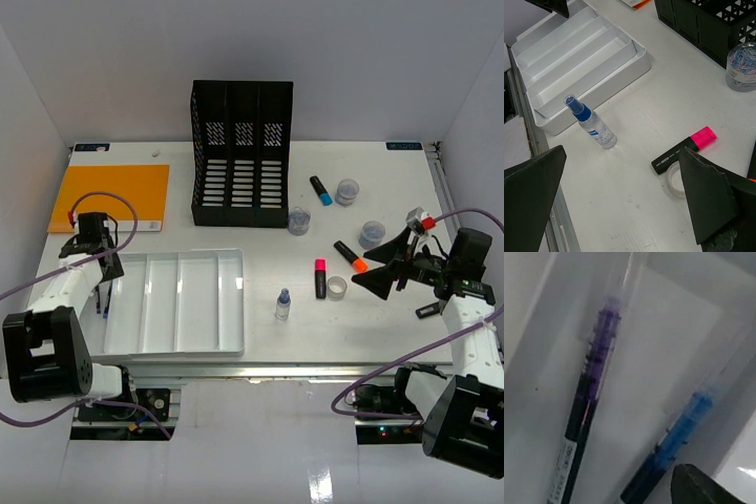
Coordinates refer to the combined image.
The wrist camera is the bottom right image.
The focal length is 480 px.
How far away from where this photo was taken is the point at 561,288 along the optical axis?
0.18 metres

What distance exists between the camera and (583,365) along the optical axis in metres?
0.19

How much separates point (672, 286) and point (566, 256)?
40 mm

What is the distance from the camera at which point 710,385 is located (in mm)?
184

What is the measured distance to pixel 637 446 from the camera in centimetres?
19.4

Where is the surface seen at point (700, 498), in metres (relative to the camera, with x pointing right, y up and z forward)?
(0.016, -0.028, 0.111)

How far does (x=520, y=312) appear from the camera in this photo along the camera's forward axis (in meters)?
0.19

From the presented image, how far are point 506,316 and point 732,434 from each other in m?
0.10

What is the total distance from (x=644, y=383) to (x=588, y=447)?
0.120 feet

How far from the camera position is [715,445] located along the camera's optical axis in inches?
7.36

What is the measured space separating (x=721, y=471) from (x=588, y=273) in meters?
0.09

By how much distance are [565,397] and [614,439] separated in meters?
0.03

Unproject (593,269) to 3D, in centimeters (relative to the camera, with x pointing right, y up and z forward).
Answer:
(-1.4, 4.0, 18.1)

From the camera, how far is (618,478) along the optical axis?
0.20 metres

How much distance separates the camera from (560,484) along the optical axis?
0.19 m

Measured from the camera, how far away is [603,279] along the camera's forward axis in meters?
0.18

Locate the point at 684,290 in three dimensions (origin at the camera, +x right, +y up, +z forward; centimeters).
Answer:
(1.9, 3.1, 17.9)
